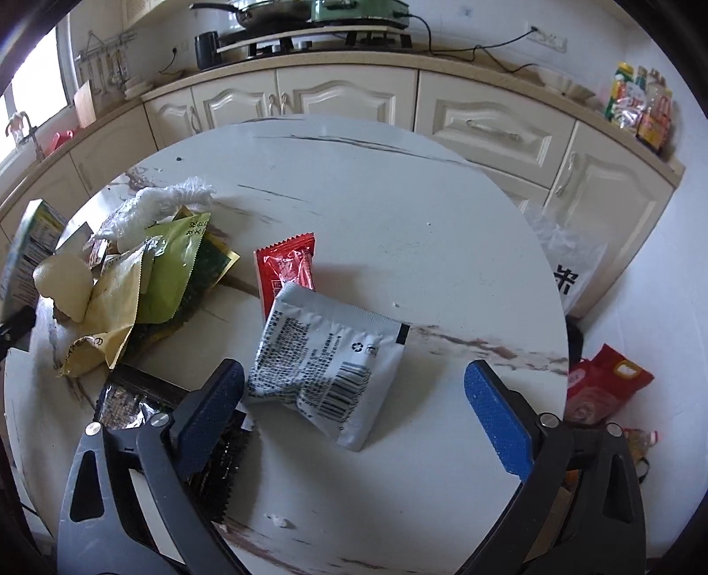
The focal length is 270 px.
Question: Is the spot at pixel 119,243 nearer to the camera than the spot at pixel 371,100, or the other way round?
Answer: the spot at pixel 119,243

Question: Checking: how far is the spot at pixel 423,418 from my camera right now (mm)?
Answer: approximately 103 mm

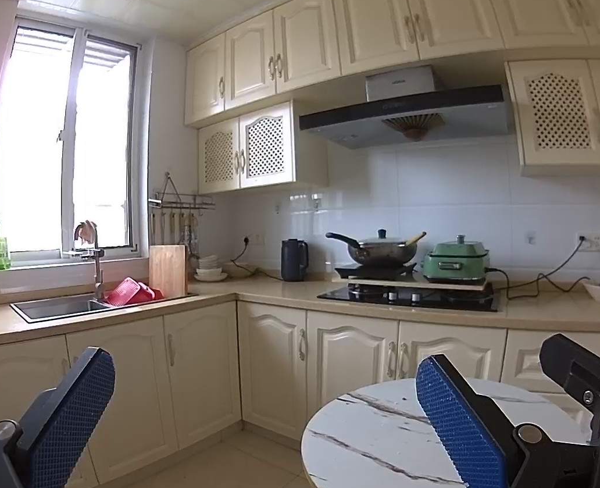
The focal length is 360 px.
Question: Is the spot at pixel 517,412 nearer to the camera than the spot at pixel 518,197, or the other way round?
Answer: the spot at pixel 517,412

Question: Checking: how far is the spot at pixel 52,190 from my camera right now (mm)?
Answer: approximately 1548 mm

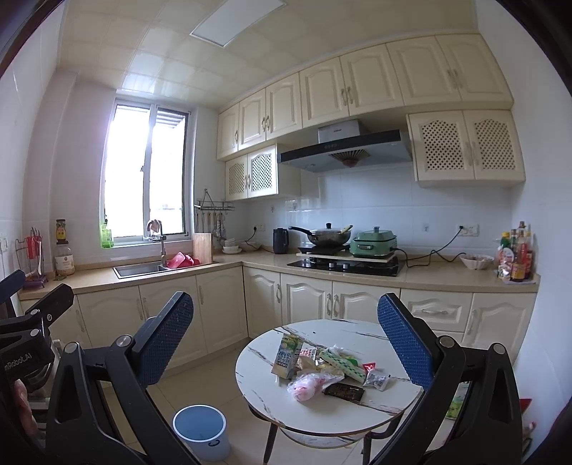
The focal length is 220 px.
Question: Is the spot at pixel 321,202 nearer to the camera than the spot at pixel 309,157, or the other way round?
Answer: the spot at pixel 309,157

Question: Checking: how far is the spot at pixel 115,200 from my camera right now (mm)?
Answer: approximately 1489 mm

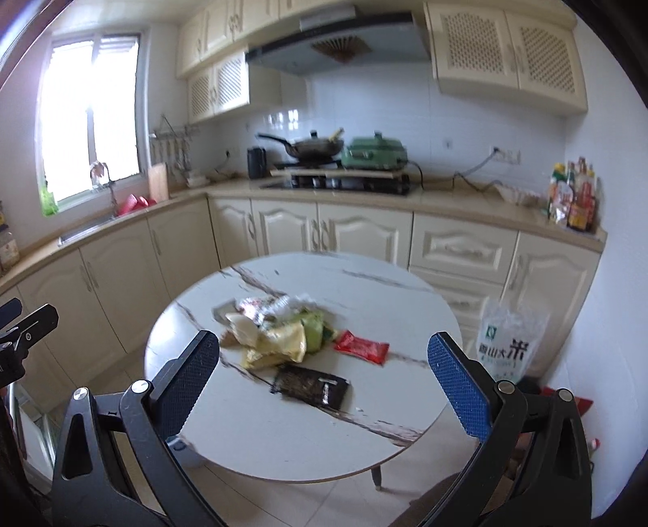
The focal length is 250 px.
Question: Is the spot at pixel 309,453 nearer to the camera than the spot at pixel 243,81, or the other way round?
Answer: the spot at pixel 309,453

Question: Checking: how far is the spot at pixel 335,189 from my camera right now (mm)?
Answer: approximately 1041 mm

